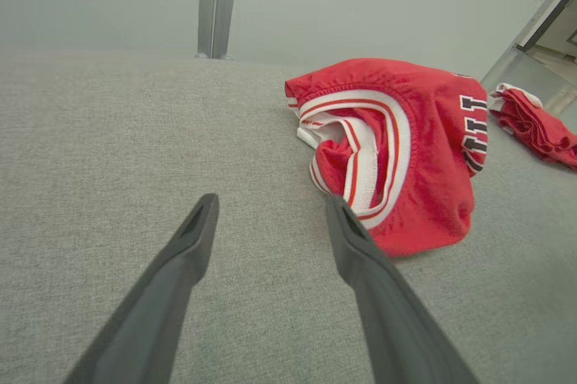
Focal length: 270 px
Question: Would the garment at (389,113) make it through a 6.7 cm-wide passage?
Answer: No.

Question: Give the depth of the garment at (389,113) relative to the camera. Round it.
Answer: About 22 cm.

